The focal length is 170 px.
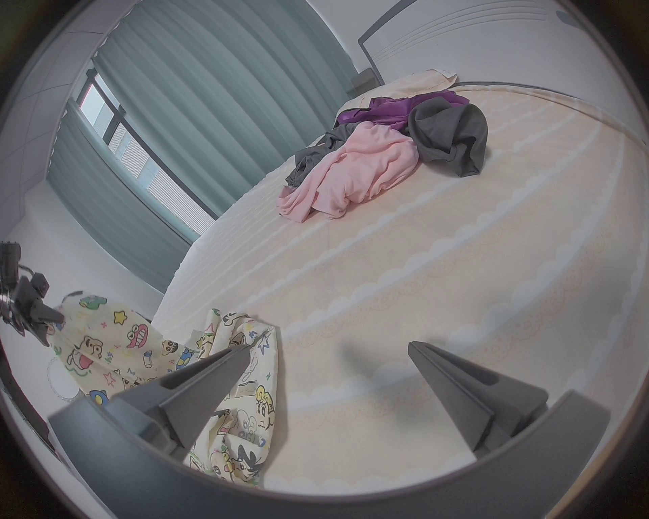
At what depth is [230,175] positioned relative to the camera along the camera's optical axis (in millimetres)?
1315

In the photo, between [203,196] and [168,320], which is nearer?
[168,320]

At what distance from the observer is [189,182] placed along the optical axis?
1.270 m

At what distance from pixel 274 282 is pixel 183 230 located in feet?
6.000

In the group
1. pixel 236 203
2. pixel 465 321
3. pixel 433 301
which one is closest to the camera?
pixel 465 321

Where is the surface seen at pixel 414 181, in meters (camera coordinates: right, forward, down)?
(0.130, 0.221, -0.112)

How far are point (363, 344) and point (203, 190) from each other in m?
1.808

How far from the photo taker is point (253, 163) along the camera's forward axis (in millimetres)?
1290

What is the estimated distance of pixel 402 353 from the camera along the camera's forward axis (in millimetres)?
113

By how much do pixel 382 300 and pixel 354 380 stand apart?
71 millimetres

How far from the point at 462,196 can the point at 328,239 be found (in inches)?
7.10

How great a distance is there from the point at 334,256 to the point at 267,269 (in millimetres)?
132

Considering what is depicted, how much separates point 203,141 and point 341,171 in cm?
154.9

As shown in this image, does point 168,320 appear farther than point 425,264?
Yes

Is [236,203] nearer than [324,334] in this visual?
No

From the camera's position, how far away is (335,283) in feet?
0.626

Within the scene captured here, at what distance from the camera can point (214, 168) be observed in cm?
124.4

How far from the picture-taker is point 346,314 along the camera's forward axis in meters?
0.160

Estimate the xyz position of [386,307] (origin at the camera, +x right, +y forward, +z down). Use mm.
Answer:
(54, 142, 41)

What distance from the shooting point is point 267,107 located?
103.2 cm

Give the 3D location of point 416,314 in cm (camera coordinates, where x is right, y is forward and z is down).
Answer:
(7.3, 12.4, 4.2)

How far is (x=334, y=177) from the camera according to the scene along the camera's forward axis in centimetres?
24.6

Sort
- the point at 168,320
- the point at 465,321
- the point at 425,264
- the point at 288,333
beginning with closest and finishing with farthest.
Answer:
the point at 465,321, the point at 425,264, the point at 288,333, the point at 168,320
